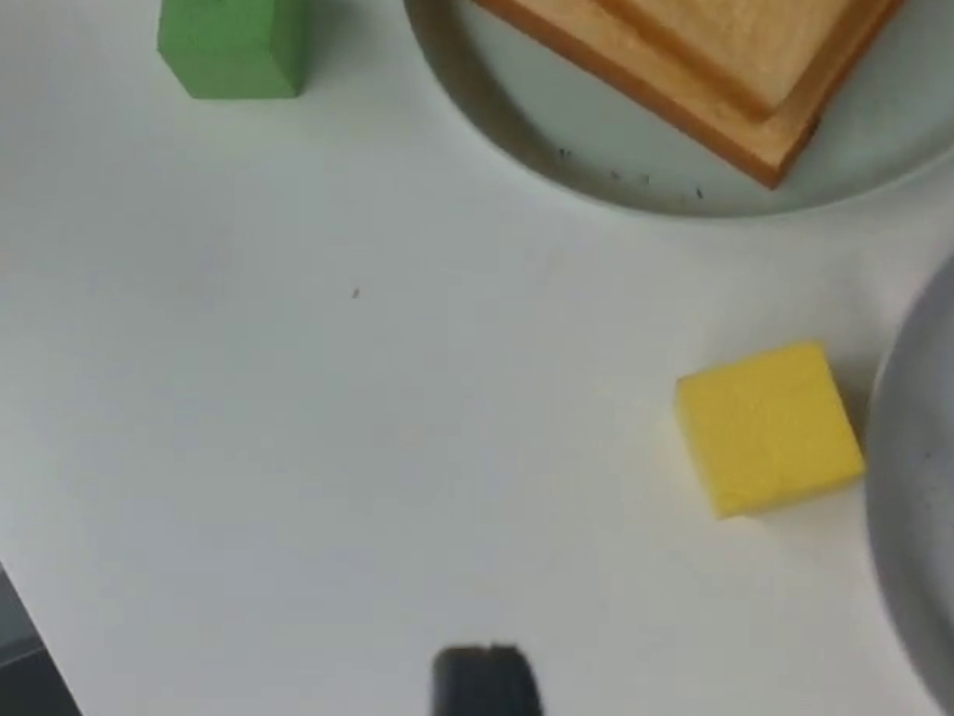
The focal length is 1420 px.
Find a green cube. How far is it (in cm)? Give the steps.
Position in the image: (238, 0)
Endpoints: (161, 16), (308, 16)
Apparent size = 308 − 161 = 147 px
True size ≈ 4.4 cm
Distance from the camera = focal length × true size / apparent size = 1420 × 4.4 / 147 = 42.5 cm
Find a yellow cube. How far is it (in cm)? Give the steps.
Position in the image: (767, 427)
Endpoints: (692, 455), (841, 405)
Apparent size = √((841 − 692)² + (455 − 405)²) = 157 px
True size ≈ 3.7 cm
Distance from the camera = focal length × true size / apparent size = 1420 × 3.7 / 157 = 33.5 cm
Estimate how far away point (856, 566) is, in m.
0.37
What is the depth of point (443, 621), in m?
0.39
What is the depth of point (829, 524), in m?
0.37
